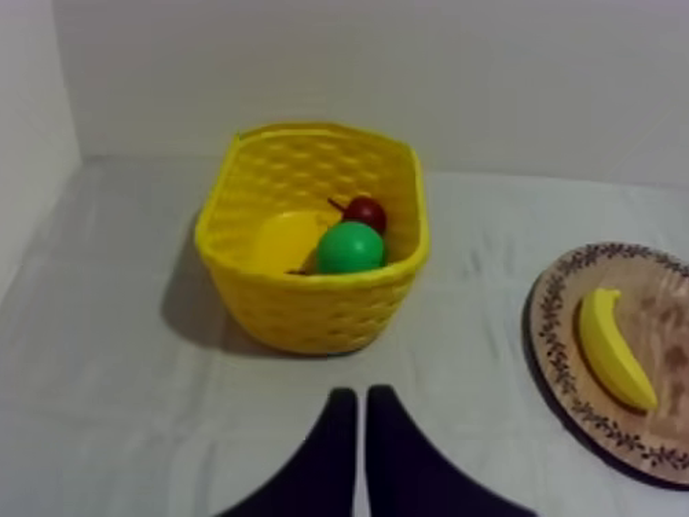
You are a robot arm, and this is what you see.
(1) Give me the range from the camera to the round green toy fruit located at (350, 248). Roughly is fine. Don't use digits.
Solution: forty-nine centimetres
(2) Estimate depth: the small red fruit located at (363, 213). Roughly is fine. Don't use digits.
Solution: fifty-five centimetres
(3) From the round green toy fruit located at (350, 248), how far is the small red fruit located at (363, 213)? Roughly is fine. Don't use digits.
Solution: seven centimetres
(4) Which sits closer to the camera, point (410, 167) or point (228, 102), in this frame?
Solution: point (410, 167)
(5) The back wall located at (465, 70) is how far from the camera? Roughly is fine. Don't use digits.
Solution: sixty-three centimetres
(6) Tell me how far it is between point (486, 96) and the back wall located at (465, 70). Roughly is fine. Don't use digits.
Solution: five centimetres
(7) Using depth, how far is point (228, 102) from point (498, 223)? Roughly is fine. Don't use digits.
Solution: thirty-eight centimetres
